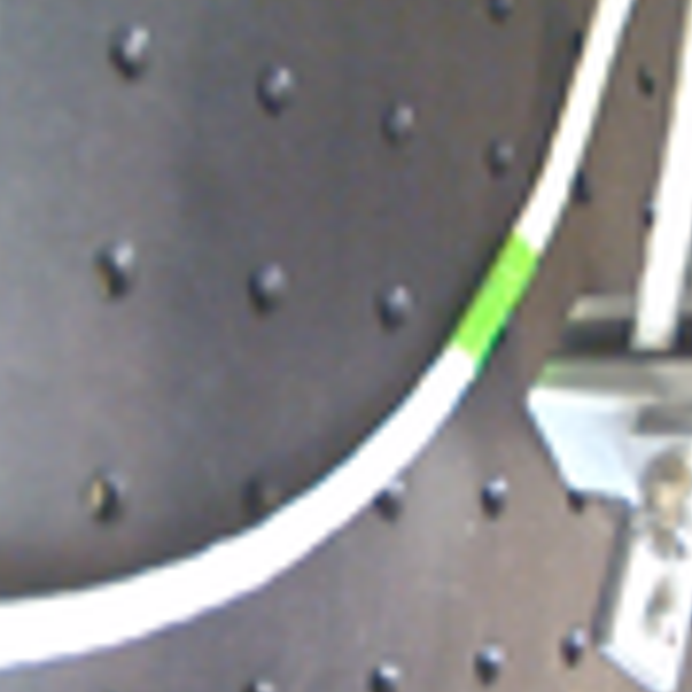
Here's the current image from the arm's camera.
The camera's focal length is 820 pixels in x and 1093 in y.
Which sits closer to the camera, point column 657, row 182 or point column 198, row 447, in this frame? point column 198, row 447
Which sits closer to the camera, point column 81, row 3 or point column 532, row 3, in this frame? point column 81, row 3
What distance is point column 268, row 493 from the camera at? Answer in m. 0.129
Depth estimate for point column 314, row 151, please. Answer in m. 0.135
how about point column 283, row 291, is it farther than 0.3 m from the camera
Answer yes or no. No
